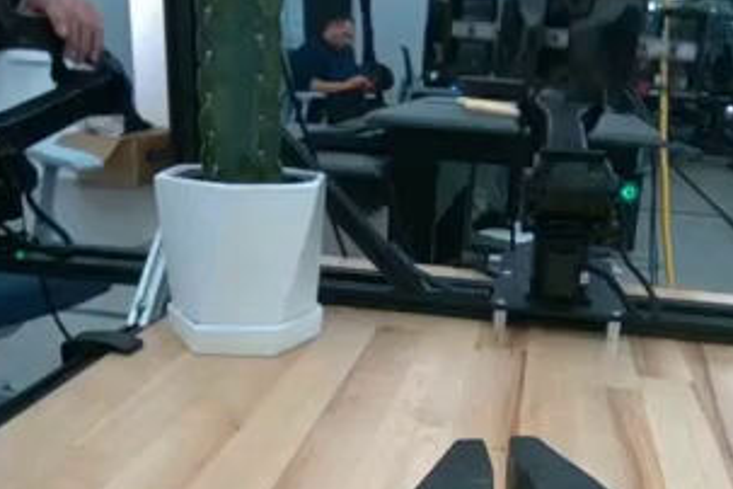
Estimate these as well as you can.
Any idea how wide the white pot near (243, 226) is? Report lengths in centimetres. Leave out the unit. 12.3
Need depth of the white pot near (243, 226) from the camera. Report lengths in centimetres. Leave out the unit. 60.0
